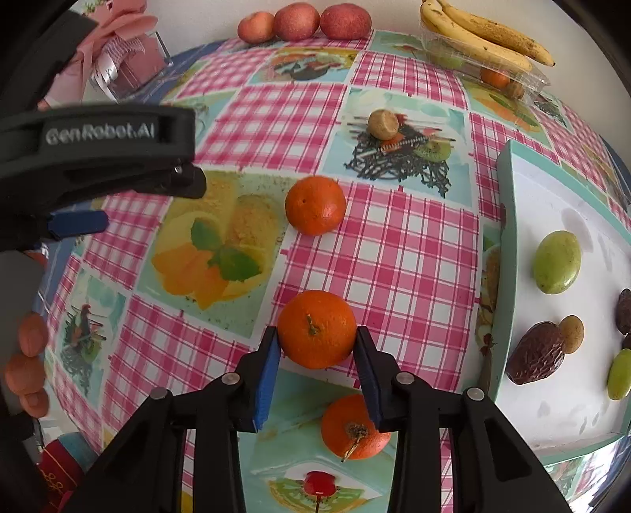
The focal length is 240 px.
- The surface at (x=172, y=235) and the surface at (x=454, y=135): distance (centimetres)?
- about 25.2 cm
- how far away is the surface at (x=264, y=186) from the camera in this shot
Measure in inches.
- about 6.6 in
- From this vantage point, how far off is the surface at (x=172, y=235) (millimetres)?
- about 167 mm
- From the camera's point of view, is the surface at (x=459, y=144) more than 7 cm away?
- yes
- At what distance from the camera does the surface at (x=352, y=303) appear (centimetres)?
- about 13.7 cm
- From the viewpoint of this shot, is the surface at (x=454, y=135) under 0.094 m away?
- no
